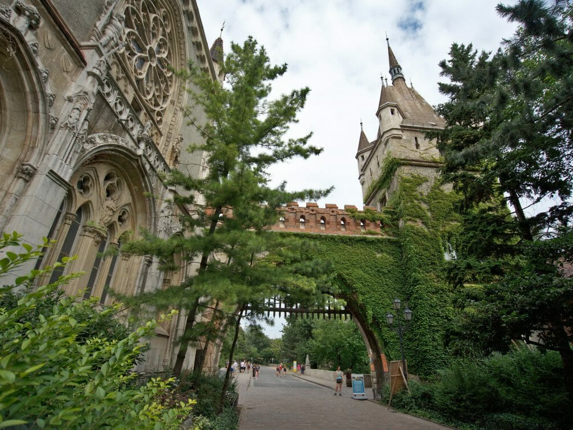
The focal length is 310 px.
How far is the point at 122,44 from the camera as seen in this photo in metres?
8.77

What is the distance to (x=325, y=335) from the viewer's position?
33273 mm

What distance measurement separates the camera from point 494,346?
23.2 feet

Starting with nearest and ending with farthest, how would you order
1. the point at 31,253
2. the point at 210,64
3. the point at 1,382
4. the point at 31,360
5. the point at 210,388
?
the point at 1,382 → the point at 31,360 → the point at 31,253 → the point at 210,388 → the point at 210,64

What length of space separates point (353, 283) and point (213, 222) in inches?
377

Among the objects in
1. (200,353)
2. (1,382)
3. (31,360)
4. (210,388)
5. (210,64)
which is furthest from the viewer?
(210,64)

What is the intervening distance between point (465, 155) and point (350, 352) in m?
28.2

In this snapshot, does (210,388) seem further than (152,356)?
No

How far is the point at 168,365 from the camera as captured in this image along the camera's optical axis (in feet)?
34.2

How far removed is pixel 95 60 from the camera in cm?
748

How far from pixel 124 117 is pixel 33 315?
19.7ft

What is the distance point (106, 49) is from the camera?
7934 millimetres

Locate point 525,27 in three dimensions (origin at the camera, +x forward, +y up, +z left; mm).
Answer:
(6664, 4113, -5232)

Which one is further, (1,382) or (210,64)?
(210,64)

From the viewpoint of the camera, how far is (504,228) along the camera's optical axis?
26.9 feet

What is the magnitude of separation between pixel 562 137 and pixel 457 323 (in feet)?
17.1

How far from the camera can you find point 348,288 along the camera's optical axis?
1515 centimetres

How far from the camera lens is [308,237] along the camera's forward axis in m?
15.7

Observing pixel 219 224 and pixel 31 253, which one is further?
pixel 219 224

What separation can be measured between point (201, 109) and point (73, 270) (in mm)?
10938

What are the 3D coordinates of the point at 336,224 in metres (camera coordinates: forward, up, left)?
(16.51, -0.52, -2.71)

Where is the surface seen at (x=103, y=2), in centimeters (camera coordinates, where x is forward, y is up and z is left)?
(837, 582, 502)

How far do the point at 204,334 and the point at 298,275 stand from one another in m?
2.39
